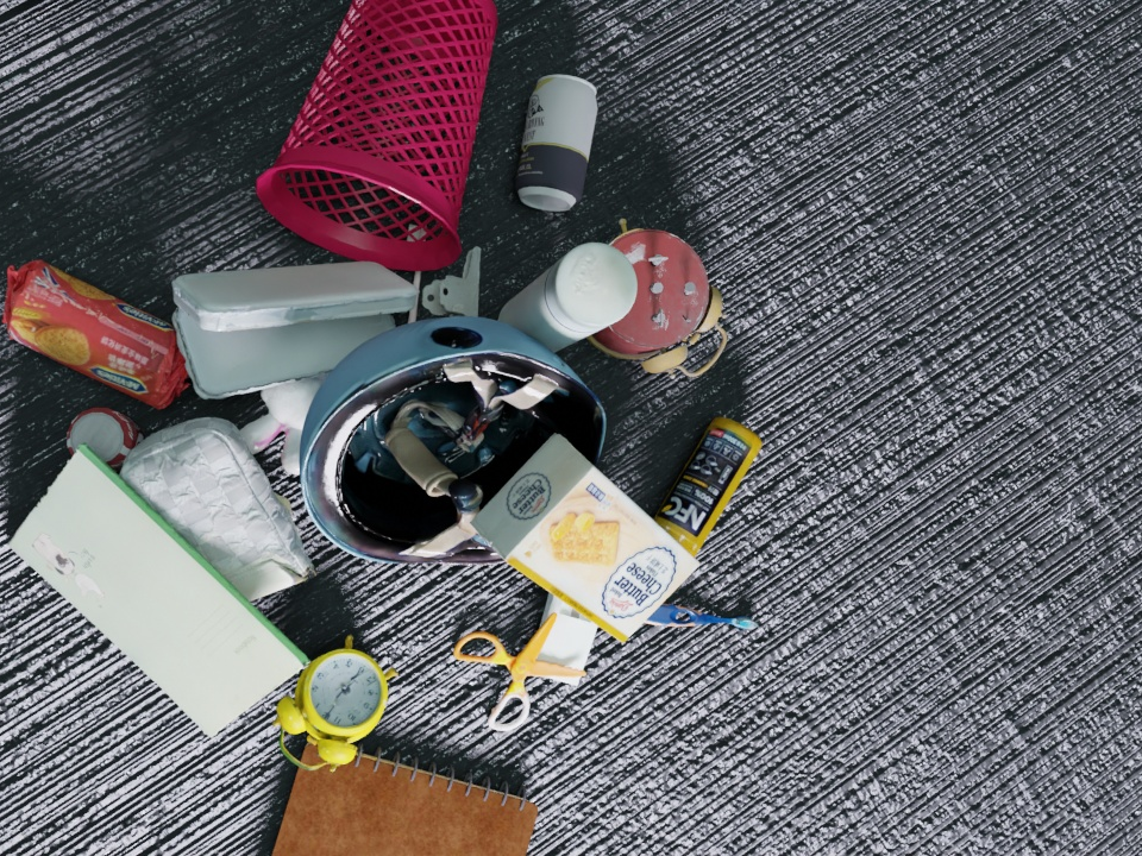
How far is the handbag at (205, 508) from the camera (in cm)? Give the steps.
Edges: (150, 434), (303, 581)
Physical size ≈ 18.2 cm
Size in the image = √((303 - 150)² + (581 - 434)²) = 212 px
Focal length ≈ 1090 px
Depth = focal length × physical size / size in the image = 1090 × 18.2 / 212 = 93.6 cm
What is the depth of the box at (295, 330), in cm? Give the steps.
Edges: (172, 321), (415, 303)
Physical size ≈ 21.6 cm
Size in the image = √((415 - 172)² + (321 - 303)²) = 244 px
Depth = focal length × physical size / size in the image = 1090 × 21.6 / 244 = 96.5 cm
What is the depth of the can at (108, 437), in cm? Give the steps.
Edges: (70, 423), (135, 446)
Physical size ≈ 6.0 cm
Size in the image = √((135 - 70)² + (446 - 423)²) = 69 px
Depth = focal length × physical size / size in the image = 1090 × 6.0 / 69 = 94.8 cm
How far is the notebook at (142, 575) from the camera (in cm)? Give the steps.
Edges: (46, 493), (262, 699)
Physical size ≈ 25.2 cm
Size in the image = √((262 - 46)² + (699 - 493)²) = 298 px
Depth = focal length × physical size / size in the image = 1090 × 25.2 / 298 = 92.2 cm
